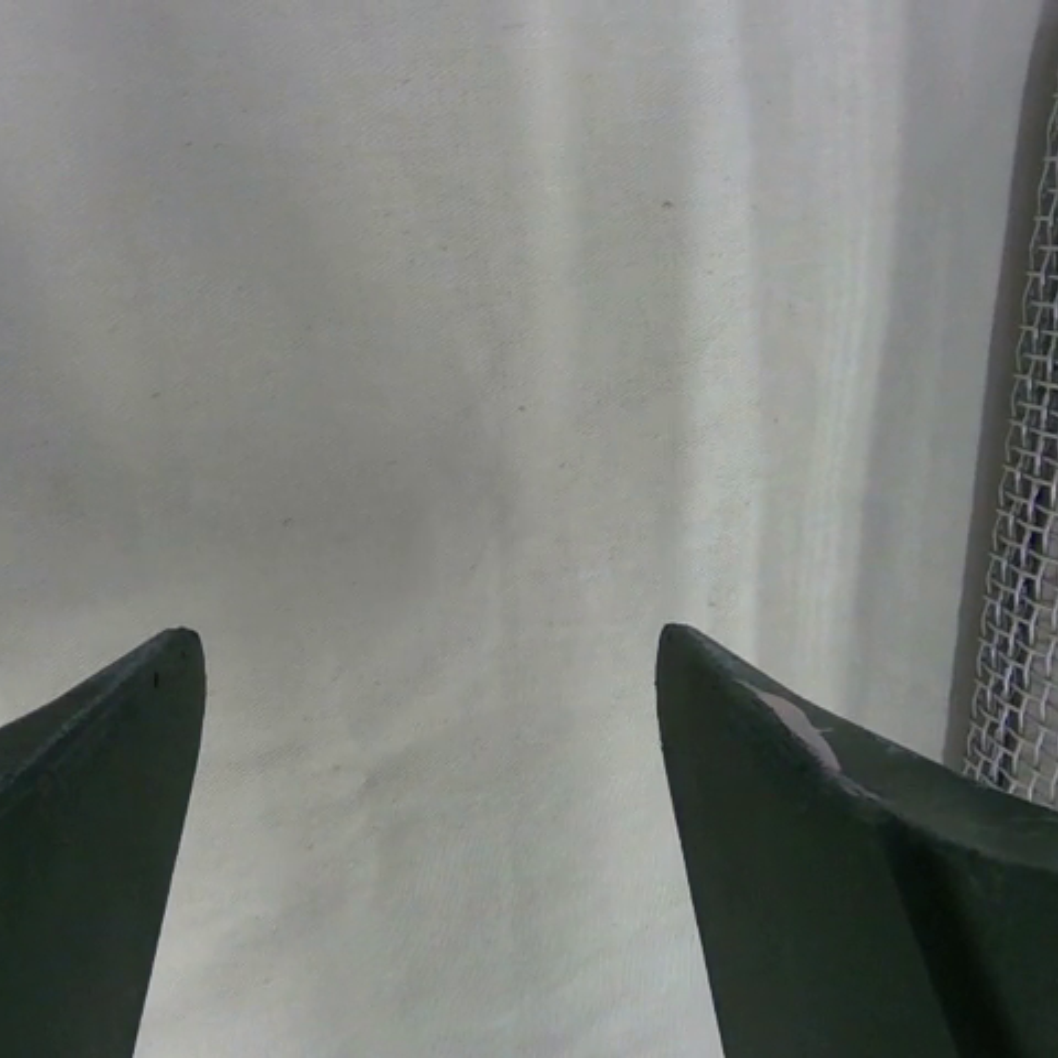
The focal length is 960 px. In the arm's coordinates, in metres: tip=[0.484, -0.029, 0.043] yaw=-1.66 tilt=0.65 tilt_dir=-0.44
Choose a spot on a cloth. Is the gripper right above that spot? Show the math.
Cloth: at (393, 340)
Spot straight below the gripper: (388, 594)
Offset right in the picture ~ 0.002 m
Offset up in the picture ~ 0.045 m
Picture right, in the arm's axes = (cos(yaw), sin(yaw)) = (cos(-1.66), sin(-1.66)) = (-0.089, -0.996)
Picture up, in the arm's axes = (-sin(yaw), cos(yaw)) = (0.996, -0.089)
Move = offset right * picture right + offset up * picture up = 0.002 * (-0.089, -0.996) + 0.045 * (0.996, -0.089) = (0.045, -0.006) m
Target = tip + move = (0.484, -0.029) + (0.045, -0.006) = (0.529, -0.035) m
Distance to move = sqrt(0.045**2 + (-0.006)**2) = 0.045 m
Lined up (within 0.02 m)? 0.045 >= 0.02, so no
